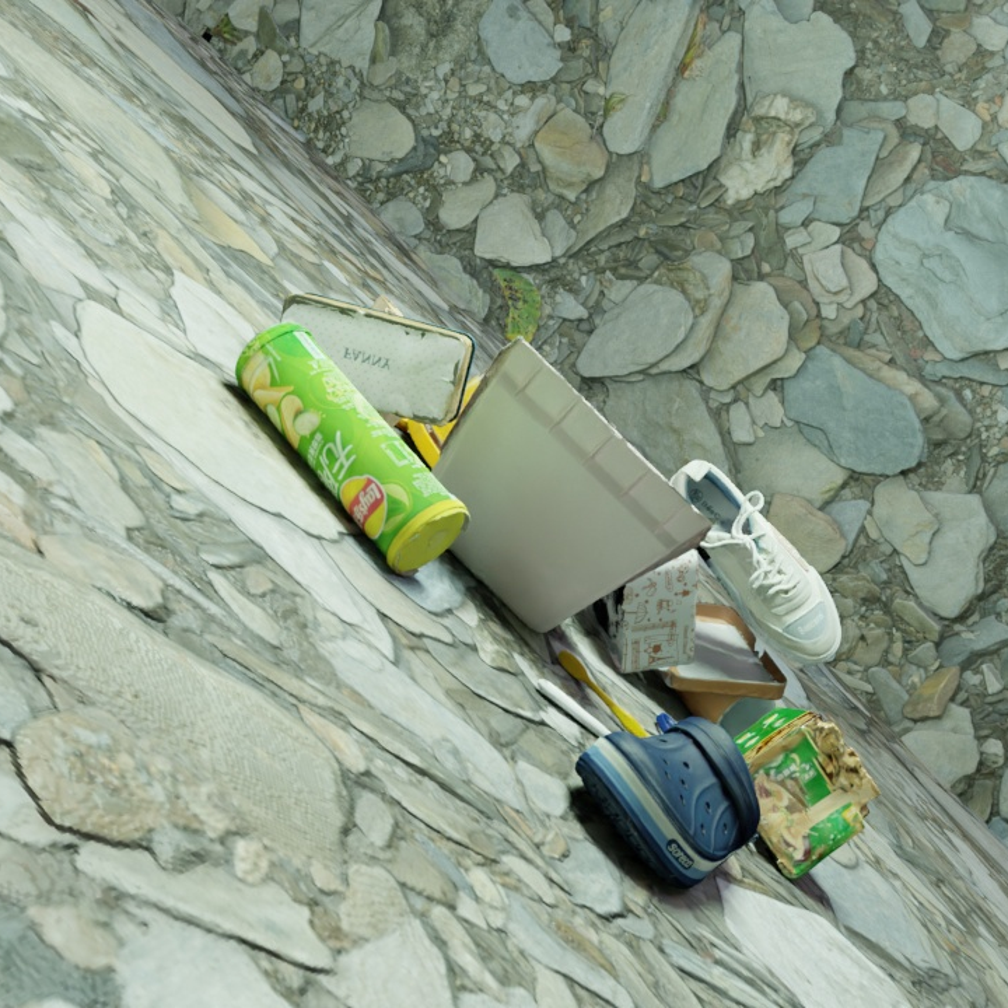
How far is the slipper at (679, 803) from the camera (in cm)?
92.4
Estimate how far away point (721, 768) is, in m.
1.168
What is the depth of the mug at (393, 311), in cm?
123.2
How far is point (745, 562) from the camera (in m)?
1.242
